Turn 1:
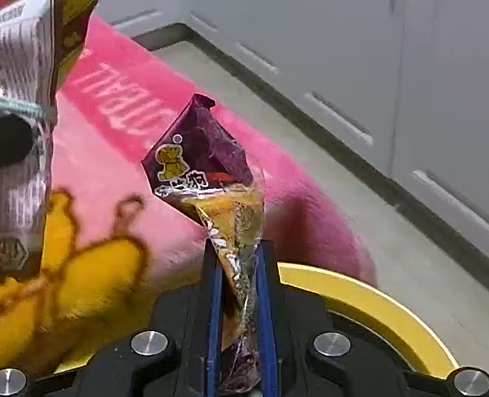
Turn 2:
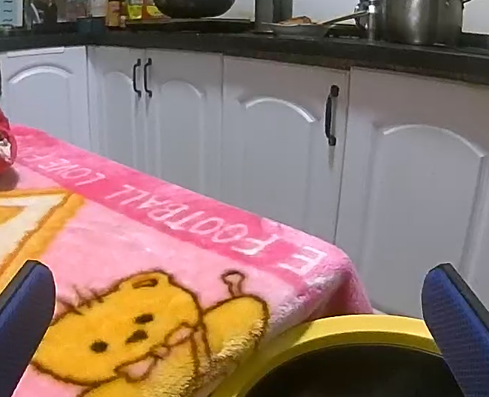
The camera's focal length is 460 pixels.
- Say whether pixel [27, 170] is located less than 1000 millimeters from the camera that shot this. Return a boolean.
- true
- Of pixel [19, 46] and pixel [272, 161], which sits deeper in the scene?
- pixel [19, 46]
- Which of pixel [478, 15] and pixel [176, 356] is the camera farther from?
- pixel [478, 15]
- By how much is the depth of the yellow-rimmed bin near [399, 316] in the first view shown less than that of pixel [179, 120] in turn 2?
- 1063 millimeters
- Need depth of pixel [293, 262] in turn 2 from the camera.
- 423 millimeters
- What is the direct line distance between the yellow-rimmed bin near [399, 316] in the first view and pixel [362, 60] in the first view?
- 705 millimeters
